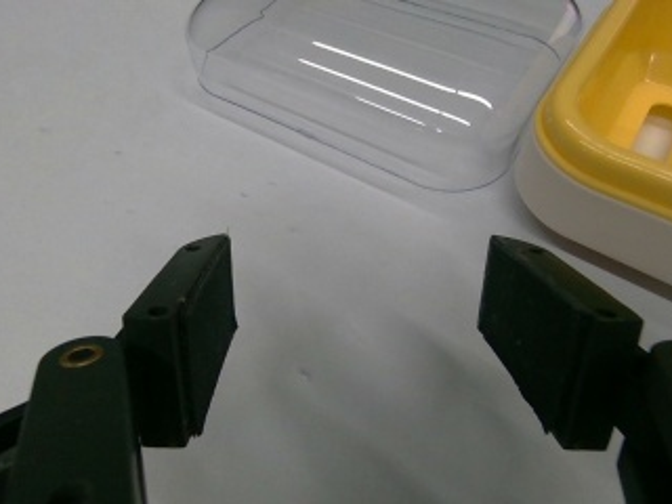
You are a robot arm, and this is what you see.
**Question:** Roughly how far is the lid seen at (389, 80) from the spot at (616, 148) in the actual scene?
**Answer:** 9.5 centimeters.

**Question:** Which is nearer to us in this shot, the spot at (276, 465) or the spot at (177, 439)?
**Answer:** The spot at (177, 439).

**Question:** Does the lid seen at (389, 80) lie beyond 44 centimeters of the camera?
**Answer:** No.

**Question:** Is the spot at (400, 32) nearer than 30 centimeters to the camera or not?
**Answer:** Yes.

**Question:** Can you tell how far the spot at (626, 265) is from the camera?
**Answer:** 12.0 centimeters.

